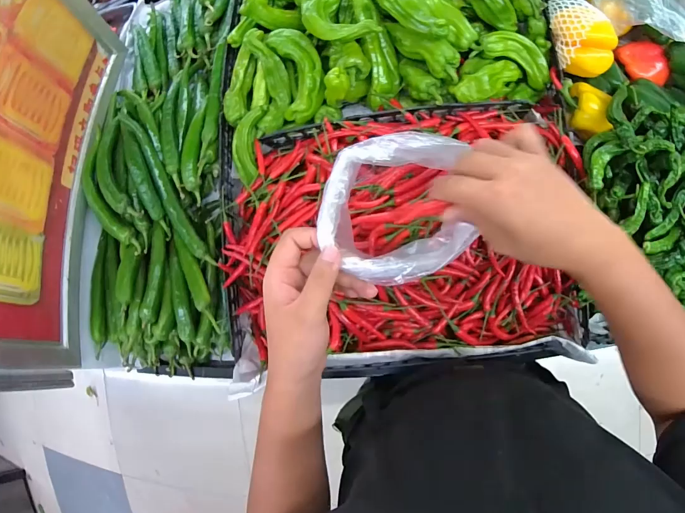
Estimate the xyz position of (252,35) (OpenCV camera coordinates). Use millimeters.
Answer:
(-150, -314, 491)

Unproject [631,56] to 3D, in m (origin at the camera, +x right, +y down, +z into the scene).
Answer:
(0.461, -0.344, 0.447)

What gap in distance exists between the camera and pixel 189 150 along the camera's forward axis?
527mm

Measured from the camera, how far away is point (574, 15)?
38.3cm

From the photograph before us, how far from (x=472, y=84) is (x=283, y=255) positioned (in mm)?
330

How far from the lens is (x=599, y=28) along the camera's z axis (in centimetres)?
37.3

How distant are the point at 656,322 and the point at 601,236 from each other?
9.1 centimetres

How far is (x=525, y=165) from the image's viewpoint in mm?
253

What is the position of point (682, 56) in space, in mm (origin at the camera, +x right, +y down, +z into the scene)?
(533, -341, 384)

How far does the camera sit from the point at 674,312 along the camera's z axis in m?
0.22

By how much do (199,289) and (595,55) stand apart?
2.118 ft

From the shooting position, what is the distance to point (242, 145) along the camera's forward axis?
20.23 inches

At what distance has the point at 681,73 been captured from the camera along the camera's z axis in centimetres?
39.9

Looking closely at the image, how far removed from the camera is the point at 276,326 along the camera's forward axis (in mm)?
314

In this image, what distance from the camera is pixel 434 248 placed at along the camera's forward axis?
0.36m

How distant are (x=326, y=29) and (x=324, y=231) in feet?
0.98

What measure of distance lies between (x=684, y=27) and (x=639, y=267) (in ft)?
1.54
